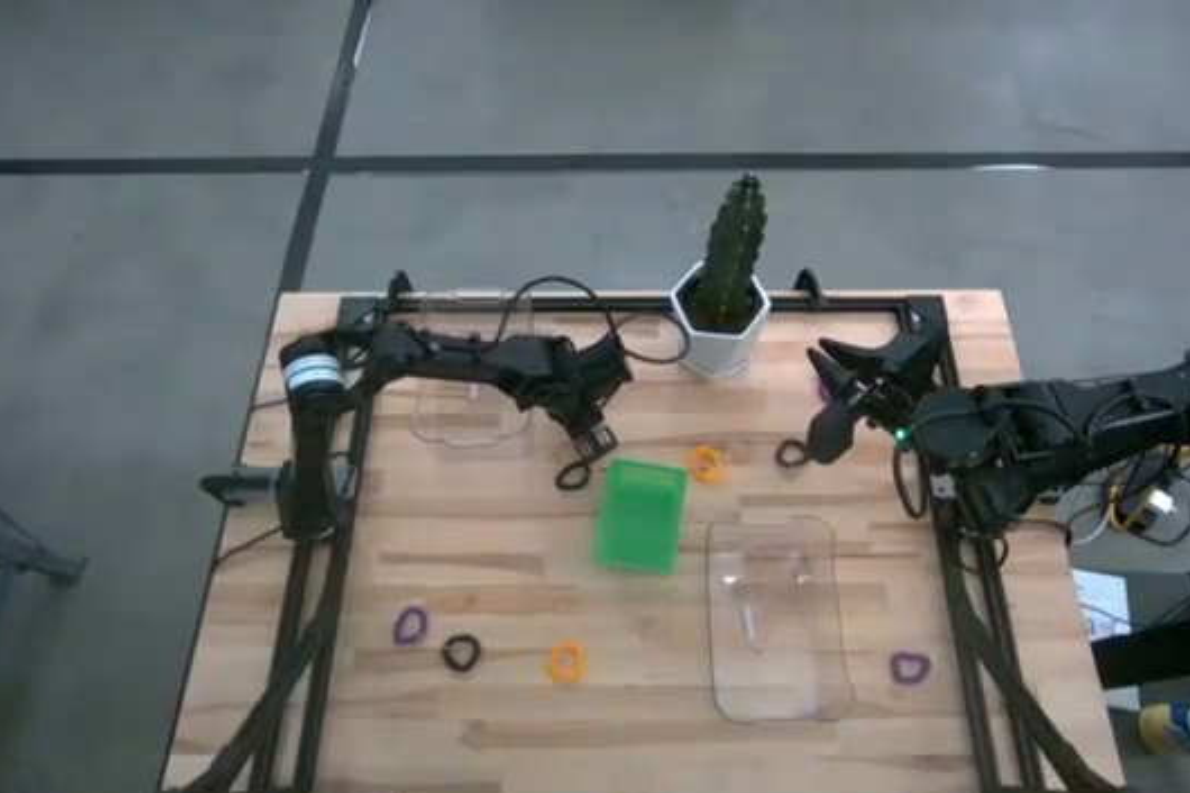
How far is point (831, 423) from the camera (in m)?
0.683
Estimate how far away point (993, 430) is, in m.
0.586
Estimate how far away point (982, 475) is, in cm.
66.5
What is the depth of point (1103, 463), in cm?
81.1
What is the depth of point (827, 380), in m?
0.754
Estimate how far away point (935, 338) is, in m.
0.730
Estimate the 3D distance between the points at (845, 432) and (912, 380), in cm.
7.9
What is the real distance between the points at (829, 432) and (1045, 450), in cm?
18.7
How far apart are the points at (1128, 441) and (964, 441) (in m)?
0.345
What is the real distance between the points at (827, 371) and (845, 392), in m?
0.032
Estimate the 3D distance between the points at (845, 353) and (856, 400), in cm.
7.0
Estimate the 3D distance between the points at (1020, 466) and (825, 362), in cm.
20.9
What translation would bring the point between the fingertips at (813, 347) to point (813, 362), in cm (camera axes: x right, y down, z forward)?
-0.3, 1.8, -1.3
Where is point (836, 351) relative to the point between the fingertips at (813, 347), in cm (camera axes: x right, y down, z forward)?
2.1, 0.6, -1.1
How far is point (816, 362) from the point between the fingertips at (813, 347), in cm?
2.6
